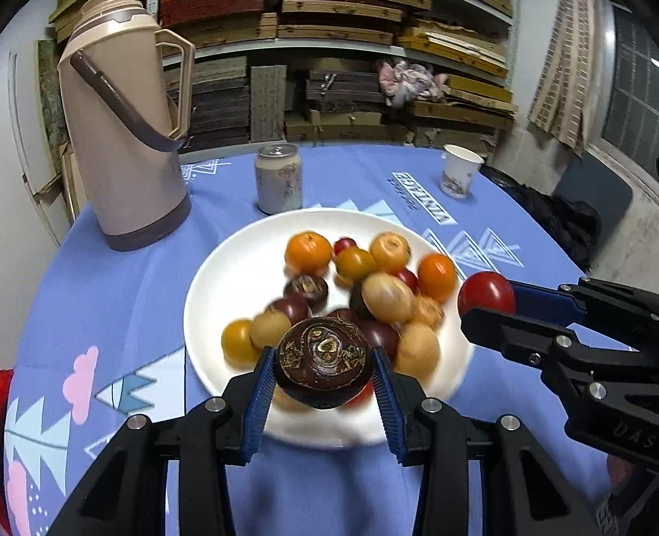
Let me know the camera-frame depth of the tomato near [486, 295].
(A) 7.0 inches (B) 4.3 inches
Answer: B
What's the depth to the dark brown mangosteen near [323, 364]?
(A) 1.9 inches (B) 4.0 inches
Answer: B
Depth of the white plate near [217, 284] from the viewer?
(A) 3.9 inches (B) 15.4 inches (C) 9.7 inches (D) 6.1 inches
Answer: C
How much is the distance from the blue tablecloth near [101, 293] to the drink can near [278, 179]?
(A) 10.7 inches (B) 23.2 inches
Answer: A
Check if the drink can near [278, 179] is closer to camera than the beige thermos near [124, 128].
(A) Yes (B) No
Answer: B
